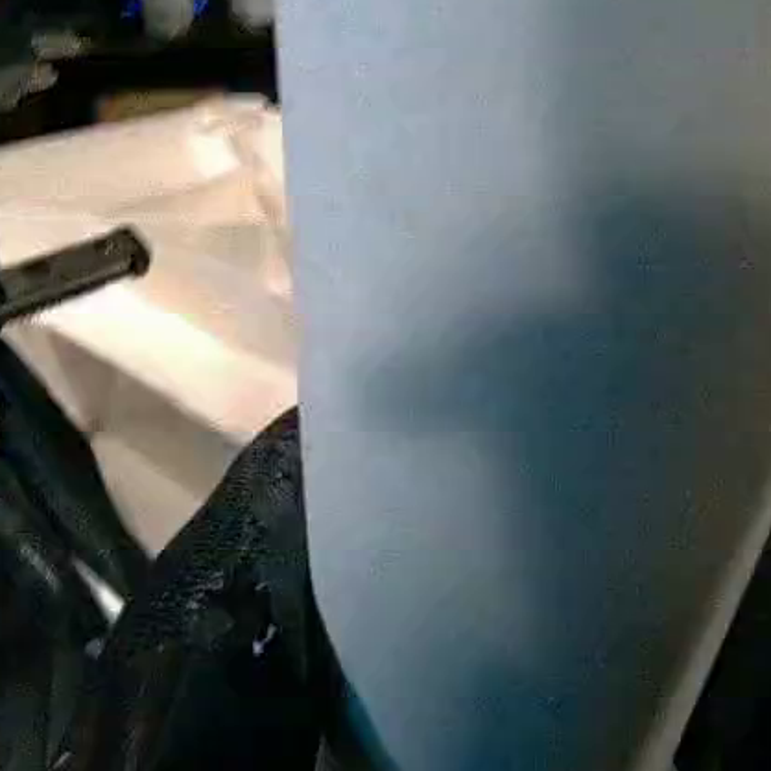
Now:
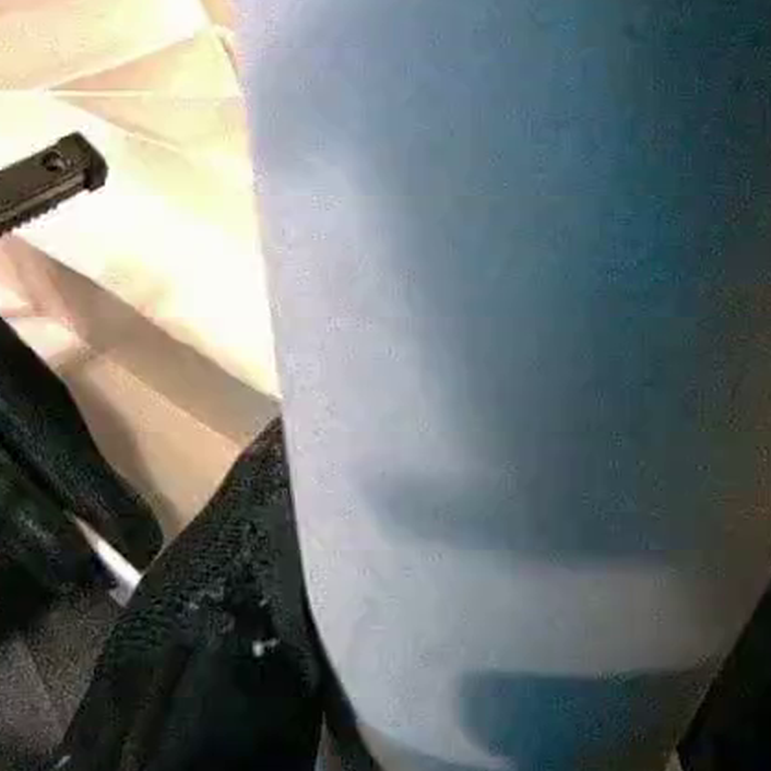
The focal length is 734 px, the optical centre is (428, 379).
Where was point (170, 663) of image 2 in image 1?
on the gripper
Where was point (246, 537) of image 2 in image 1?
on the gripper
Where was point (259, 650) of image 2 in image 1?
on the gripper
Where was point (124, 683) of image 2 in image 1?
on the gripper
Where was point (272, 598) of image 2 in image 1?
on the gripper
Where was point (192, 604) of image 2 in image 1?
on the gripper
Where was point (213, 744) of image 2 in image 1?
on the gripper
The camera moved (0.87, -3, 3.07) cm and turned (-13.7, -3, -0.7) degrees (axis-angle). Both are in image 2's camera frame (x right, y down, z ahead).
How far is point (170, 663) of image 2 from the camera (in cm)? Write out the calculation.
Same point in image 1: it moves with the camera, so can't triangulate
Depth by eye ≈ 6.2 cm
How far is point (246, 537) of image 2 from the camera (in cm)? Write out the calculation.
Same point in image 1: it moves with the camera, so can't triangulate
Depth by eye ≈ 7.2 cm
